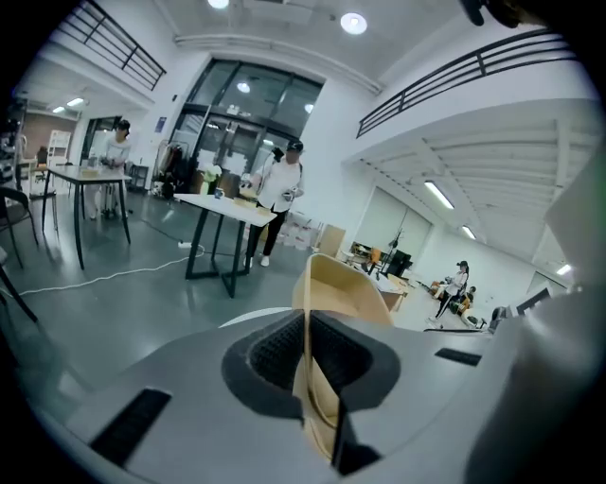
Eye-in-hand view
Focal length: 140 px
Give me the direct distance from point (x=245, y=245) to point (x=401, y=236). Use feet.
=> 15.6ft
What depth would a depth sensor at the camera report for point (x=294, y=247) in feet?
=> 10.2ft
distance camera point (x=401, y=236)
Use feet.
=> 14.3ft
Which is the far one, point (x=213, y=130) or point (x=395, y=207)?
=> point (x=395, y=207)
